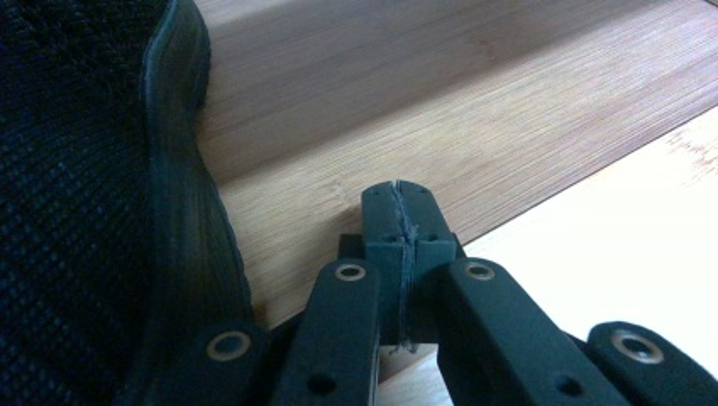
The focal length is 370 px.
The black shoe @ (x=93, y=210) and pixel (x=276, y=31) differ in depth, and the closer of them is the black shoe @ (x=93, y=210).
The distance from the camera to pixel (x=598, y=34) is 163mm.
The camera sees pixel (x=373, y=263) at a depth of 75mm.
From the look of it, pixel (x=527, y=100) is 144mm from the camera.
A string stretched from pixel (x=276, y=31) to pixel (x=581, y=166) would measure 144mm.
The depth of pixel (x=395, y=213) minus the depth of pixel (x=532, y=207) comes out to -35mm.
